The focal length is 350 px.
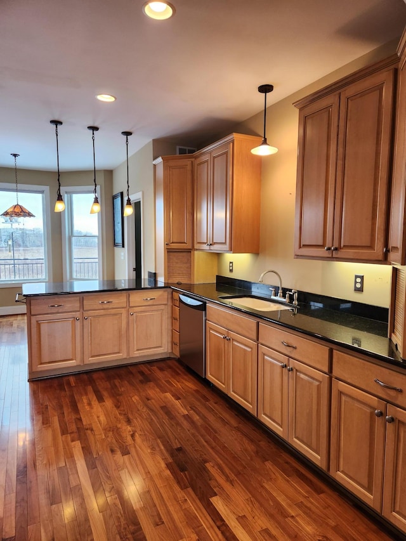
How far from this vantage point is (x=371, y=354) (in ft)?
5.45

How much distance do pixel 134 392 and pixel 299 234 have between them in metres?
2.09

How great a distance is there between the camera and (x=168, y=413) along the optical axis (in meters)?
2.87

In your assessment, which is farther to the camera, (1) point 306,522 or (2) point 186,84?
(2) point 186,84

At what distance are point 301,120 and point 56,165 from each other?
507 centimetres

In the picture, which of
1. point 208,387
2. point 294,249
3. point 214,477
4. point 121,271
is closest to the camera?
point 214,477

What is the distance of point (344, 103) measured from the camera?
2.13 m

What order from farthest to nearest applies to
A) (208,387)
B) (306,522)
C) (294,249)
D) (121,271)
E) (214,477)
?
(121,271), (208,387), (294,249), (214,477), (306,522)

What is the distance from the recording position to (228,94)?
10.1 ft

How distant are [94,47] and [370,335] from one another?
2.52 metres

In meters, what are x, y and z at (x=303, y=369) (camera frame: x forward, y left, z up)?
(2.10, -0.61, -0.60)

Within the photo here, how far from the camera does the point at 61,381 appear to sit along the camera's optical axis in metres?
3.55

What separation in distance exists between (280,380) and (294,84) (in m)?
2.36

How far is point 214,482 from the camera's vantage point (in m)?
2.05

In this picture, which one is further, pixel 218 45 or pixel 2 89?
pixel 2 89

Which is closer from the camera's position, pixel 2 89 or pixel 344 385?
pixel 344 385

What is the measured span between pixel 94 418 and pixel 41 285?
1.85 metres

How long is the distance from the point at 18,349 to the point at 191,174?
124 inches

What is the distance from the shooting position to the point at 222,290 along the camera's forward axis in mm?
3752

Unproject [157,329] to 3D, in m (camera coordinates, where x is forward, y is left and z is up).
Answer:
(4.04, 0.53, -0.69)

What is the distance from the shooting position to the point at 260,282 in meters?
3.21

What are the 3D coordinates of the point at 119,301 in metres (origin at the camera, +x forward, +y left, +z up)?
(3.80, 0.91, -0.34)

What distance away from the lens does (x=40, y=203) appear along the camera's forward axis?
6652 mm
